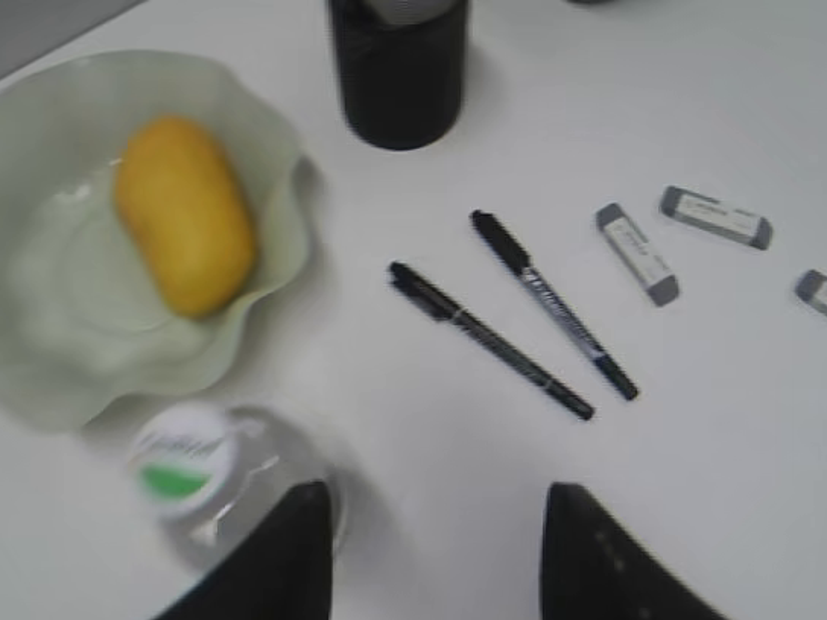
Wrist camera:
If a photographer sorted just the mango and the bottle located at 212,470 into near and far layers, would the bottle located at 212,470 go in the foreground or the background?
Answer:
The foreground.
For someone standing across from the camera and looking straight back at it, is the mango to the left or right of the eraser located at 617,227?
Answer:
Right.
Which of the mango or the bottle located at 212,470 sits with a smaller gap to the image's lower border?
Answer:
The bottle.
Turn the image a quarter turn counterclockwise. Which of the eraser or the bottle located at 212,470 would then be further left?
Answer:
The eraser.
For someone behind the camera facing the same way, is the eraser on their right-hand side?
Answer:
Yes.
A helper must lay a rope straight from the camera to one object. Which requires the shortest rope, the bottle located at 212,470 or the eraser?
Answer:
The bottle.
